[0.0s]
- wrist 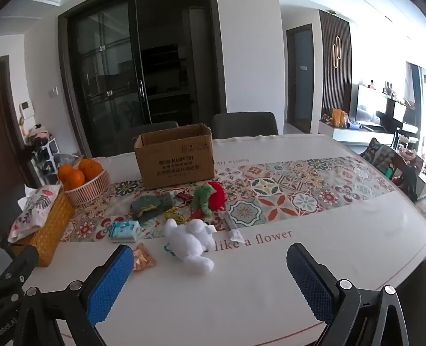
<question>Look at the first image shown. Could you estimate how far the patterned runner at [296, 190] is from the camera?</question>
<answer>I'd estimate 527 millimetres.</answer>
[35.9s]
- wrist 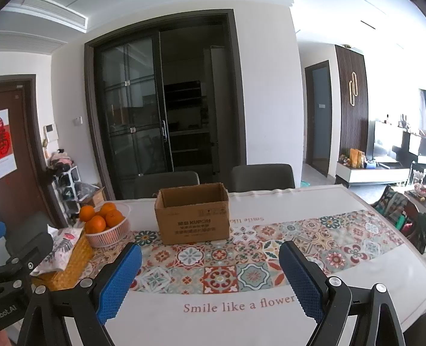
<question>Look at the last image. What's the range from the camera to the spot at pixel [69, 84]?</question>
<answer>The spot at pixel [69, 84] sits about 1438 millimetres away.</answer>
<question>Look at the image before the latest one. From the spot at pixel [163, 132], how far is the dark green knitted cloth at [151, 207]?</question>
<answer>I'd say 297 millimetres.</answer>
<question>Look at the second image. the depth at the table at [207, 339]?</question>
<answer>Roughly 272 millimetres from the viewpoint.</answer>
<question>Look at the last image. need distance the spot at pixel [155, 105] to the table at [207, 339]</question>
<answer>1822 millimetres</answer>
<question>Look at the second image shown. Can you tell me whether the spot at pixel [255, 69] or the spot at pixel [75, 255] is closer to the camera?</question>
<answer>That's the spot at pixel [75, 255].</answer>
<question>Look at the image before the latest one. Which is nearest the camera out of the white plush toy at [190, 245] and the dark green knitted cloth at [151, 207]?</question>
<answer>The closer one is the white plush toy.</answer>
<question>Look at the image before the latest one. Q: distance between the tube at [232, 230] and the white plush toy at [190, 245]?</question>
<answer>My estimate is 108 millimetres.</answer>
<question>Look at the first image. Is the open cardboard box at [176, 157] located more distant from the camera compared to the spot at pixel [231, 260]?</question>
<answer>Yes.</answer>
